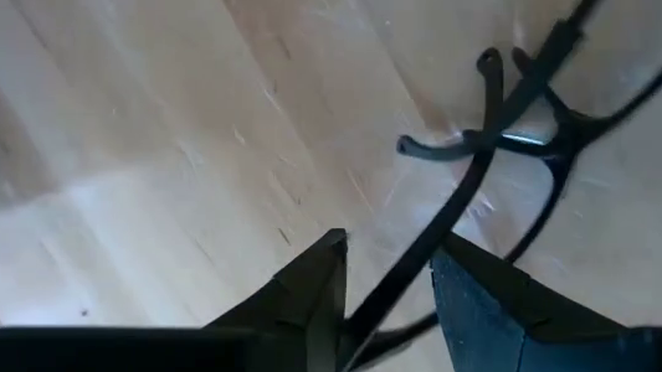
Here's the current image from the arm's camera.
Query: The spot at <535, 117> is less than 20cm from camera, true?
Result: Yes.
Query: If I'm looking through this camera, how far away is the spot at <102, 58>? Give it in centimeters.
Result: Approximately 17.6cm.
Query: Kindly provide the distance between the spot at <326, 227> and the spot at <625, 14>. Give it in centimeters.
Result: About 11.9cm, straight-line.
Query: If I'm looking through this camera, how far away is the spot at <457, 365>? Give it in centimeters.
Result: It's 8.5cm away.
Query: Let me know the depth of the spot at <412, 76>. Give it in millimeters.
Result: It's roughly 130mm from the lens.
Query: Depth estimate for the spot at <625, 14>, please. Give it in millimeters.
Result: 103mm, roughly.
